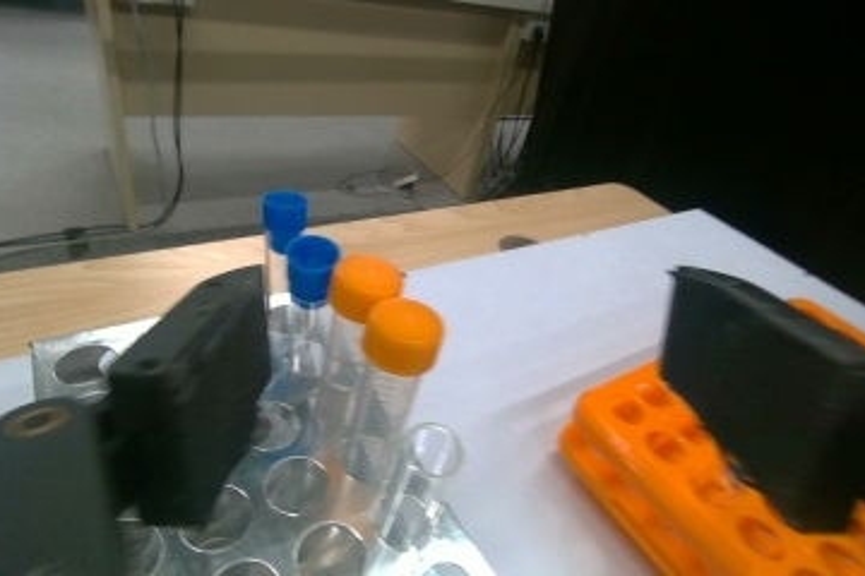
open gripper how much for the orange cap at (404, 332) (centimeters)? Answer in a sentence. The orange cap at (404, 332) is approximately 1.9 centimetres in width.
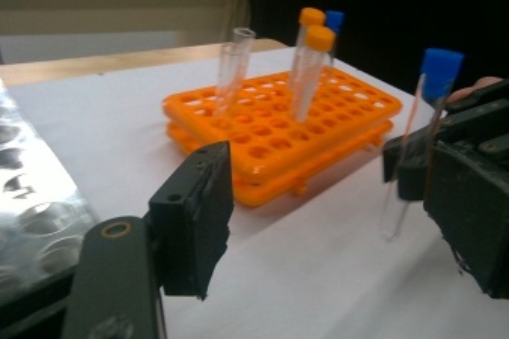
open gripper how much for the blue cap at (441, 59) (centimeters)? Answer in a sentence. The blue cap at (441, 59) is approximately 1.5 centimetres in width.
